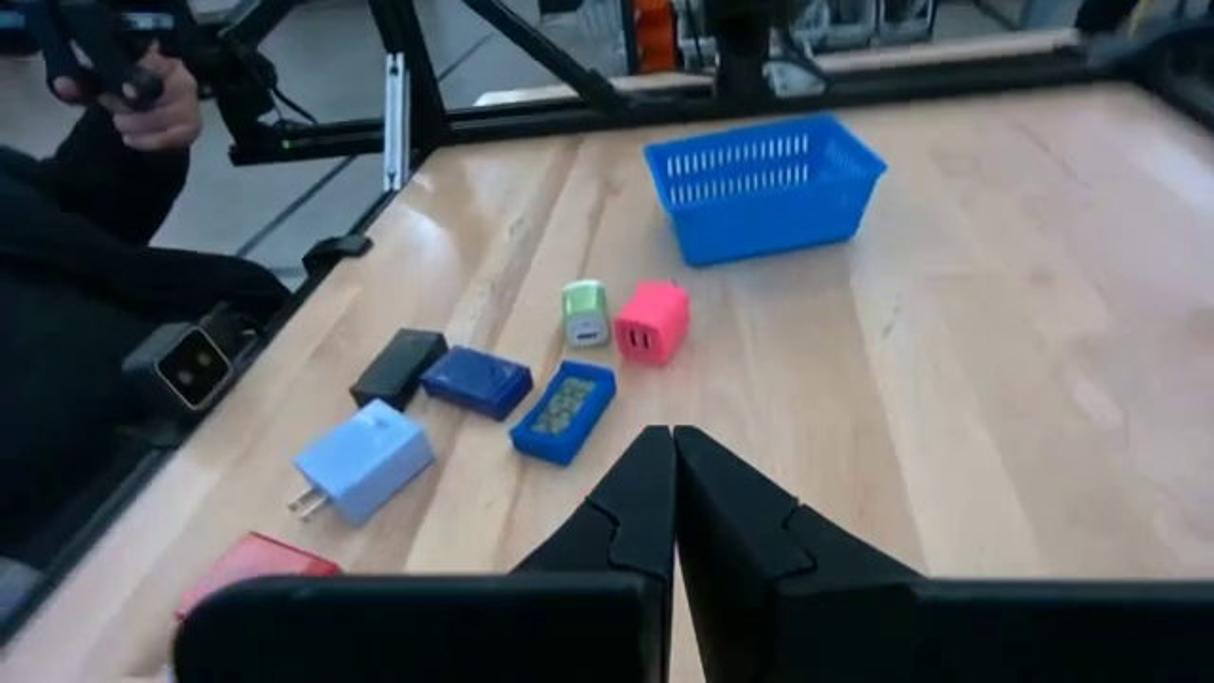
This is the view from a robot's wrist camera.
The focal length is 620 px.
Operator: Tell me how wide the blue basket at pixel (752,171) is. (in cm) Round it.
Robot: 15 cm
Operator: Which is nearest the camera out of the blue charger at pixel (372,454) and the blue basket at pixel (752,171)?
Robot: The blue charger
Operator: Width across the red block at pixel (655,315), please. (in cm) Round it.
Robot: 4 cm
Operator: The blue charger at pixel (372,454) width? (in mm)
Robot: 48 mm
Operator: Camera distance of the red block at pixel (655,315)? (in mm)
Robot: 364 mm
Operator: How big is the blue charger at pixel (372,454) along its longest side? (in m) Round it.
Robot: 0.08 m
